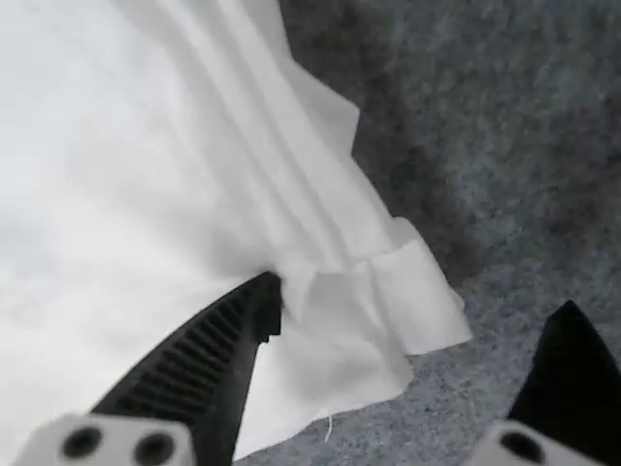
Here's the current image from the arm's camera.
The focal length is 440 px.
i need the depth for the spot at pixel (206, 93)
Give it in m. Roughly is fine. 0.09 m
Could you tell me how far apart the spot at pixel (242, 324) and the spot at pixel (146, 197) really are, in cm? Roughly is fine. 4 cm
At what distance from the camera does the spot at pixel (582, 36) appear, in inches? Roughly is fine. 3 in
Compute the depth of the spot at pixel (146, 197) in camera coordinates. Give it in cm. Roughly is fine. 11 cm
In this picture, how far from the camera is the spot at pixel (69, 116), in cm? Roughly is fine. 10 cm
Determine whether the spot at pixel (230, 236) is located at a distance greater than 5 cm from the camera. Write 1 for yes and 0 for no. 1
